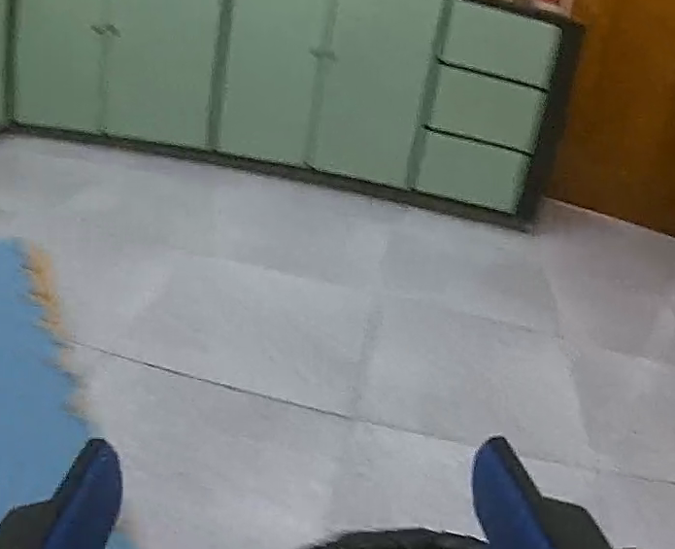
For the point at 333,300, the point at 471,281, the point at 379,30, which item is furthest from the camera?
the point at 379,30

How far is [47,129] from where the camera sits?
7.165 feet

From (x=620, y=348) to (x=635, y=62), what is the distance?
4.679ft

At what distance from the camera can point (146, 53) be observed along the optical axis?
197.8 cm

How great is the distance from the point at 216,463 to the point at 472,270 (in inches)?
41.20

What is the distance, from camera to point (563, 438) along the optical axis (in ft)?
3.619

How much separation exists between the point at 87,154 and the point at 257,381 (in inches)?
56.35

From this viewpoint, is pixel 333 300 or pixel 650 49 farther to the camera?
pixel 650 49

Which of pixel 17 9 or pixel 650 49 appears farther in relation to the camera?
pixel 650 49

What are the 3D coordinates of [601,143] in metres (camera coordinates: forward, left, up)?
(2.382, -1.152, 0.575)

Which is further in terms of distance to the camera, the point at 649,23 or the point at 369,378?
the point at 649,23

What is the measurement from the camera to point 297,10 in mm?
1844

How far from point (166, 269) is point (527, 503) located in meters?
1.406

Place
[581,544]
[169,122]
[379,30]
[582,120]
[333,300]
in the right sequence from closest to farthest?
[581,544], [333,300], [379,30], [169,122], [582,120]

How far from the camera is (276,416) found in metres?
1.035

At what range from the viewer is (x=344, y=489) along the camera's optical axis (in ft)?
2.975

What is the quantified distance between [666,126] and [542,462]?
1.936m

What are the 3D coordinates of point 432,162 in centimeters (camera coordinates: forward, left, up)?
(200.3, -32.6, 38.2)

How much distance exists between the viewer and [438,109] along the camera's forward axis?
1921 mm

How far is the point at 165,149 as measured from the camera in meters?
2.144

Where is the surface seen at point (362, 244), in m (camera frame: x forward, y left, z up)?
(1.743, -0.074, 0.088)

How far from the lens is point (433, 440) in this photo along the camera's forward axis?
1045 mm

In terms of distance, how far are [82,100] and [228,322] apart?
1.352m
